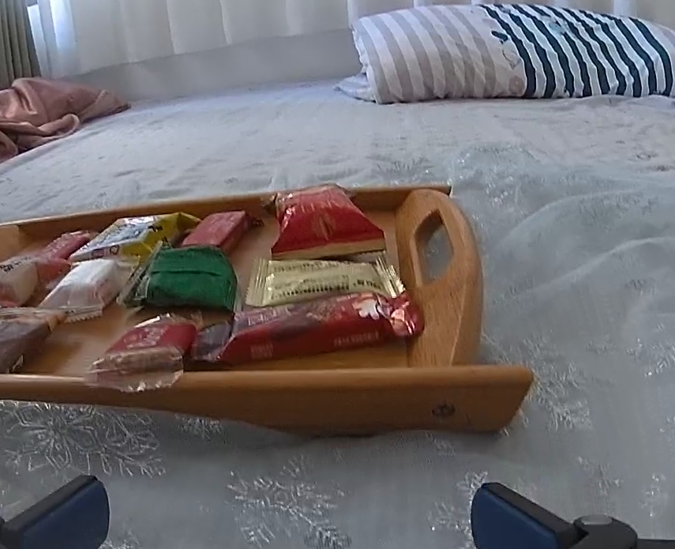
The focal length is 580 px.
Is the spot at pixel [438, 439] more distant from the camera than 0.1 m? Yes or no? Yes
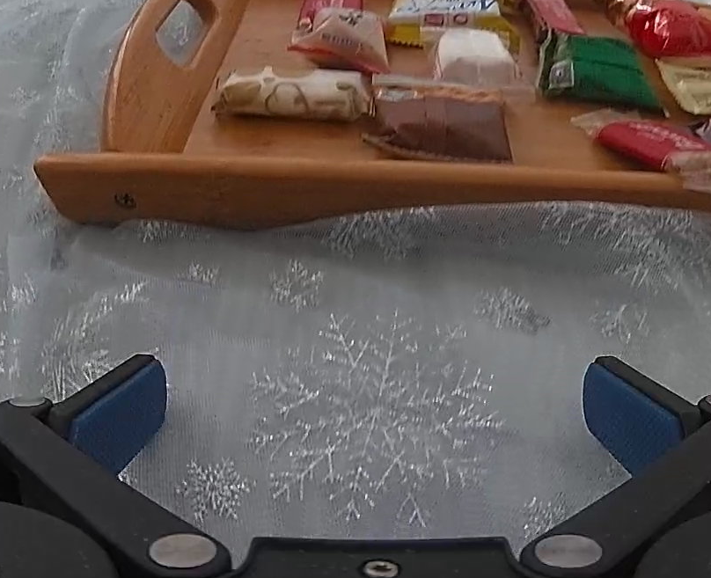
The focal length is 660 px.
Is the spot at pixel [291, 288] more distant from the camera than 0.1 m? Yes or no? Yes
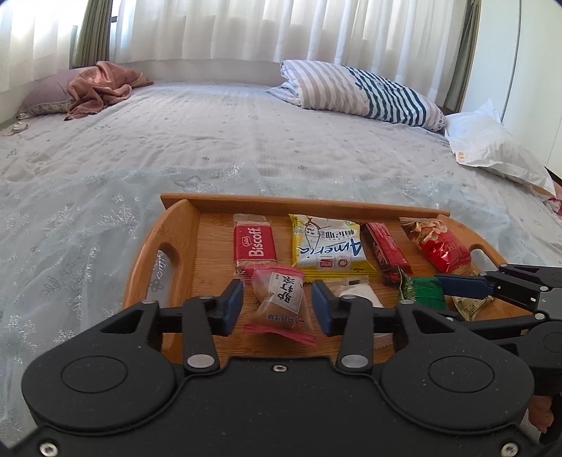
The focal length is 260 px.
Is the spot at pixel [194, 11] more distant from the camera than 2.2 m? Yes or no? No
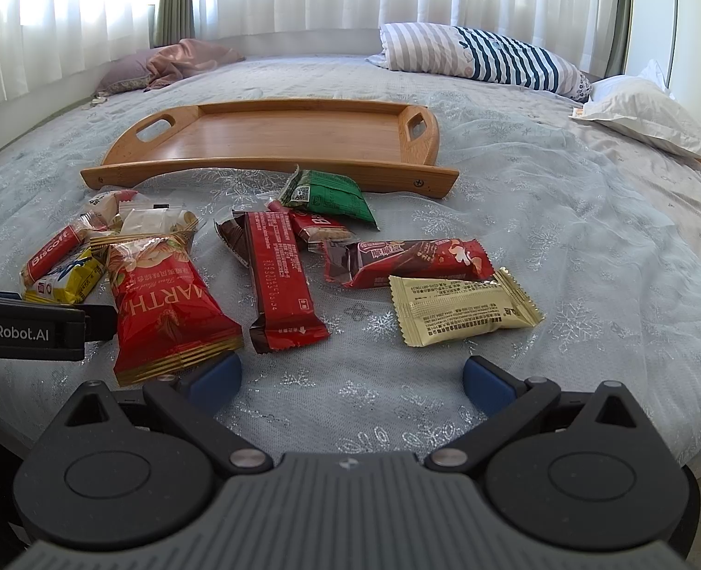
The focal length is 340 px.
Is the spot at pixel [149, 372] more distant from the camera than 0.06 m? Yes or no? Yes
